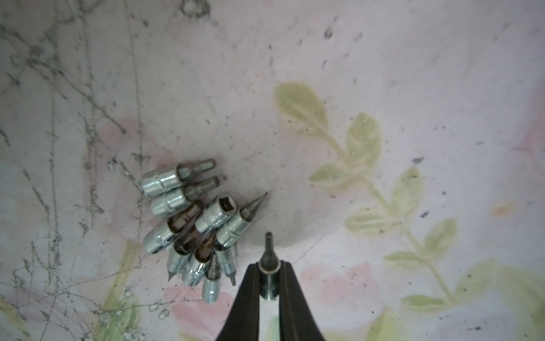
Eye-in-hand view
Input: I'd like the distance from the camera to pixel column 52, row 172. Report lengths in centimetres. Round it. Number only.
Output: 10
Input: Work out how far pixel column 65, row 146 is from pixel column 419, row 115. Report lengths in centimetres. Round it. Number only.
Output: 16
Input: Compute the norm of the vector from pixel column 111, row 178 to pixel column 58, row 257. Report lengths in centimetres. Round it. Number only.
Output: 8
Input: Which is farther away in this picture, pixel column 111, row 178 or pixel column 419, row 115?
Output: pixel column 111, row 178
